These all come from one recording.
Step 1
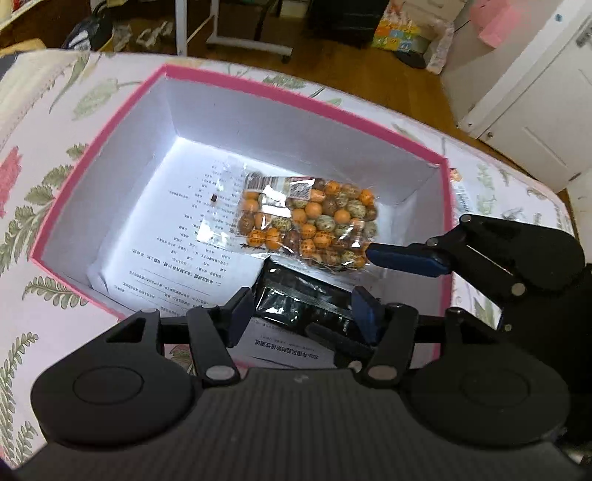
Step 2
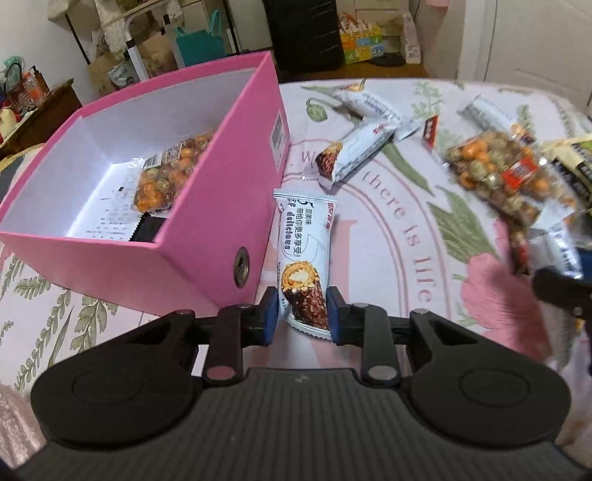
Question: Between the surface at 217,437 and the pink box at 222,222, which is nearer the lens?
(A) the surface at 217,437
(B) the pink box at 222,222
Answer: (A) the surface at 217,437

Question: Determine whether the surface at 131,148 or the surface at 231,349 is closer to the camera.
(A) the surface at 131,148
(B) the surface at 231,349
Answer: (B) the surface at 231,349

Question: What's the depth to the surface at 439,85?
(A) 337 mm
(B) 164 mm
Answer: (A) 337 mm

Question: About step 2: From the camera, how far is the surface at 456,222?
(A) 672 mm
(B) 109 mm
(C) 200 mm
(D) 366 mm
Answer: (C) 200 mm

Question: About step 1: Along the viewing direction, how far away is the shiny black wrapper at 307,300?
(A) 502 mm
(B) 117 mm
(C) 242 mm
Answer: (C) 242 mm

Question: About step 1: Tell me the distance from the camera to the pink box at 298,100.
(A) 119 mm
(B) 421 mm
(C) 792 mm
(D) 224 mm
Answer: (D) 224 mm

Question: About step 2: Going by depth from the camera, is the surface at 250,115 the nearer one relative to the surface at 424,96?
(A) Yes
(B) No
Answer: (A) Yes

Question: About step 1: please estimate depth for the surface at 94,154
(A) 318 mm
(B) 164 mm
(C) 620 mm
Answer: (B) 164 mm

